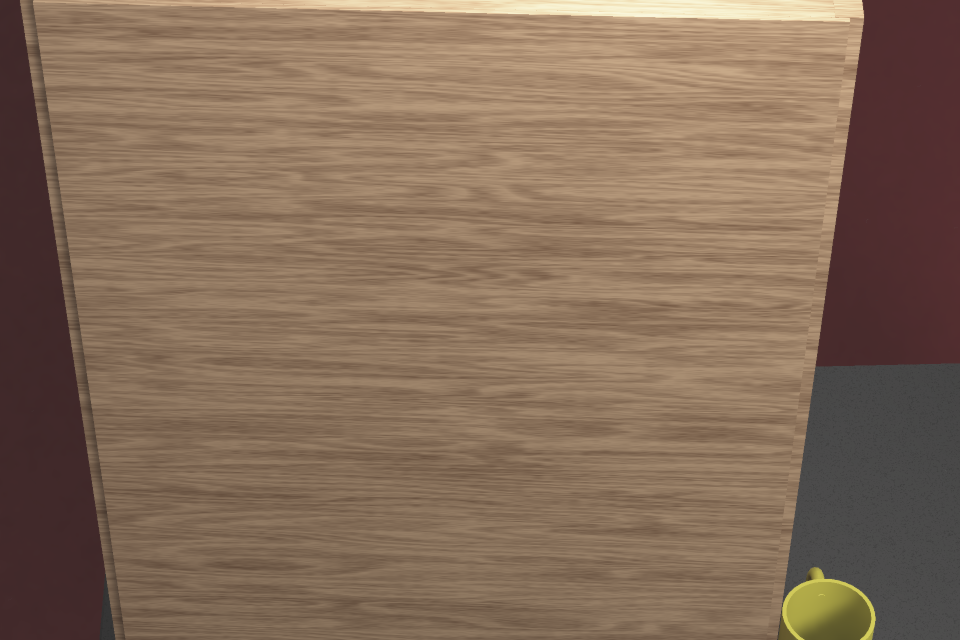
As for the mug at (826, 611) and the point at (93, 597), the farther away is the point at (93, 597).
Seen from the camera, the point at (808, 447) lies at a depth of 2.14 m.
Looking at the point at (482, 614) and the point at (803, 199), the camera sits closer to the point at (803, 199).
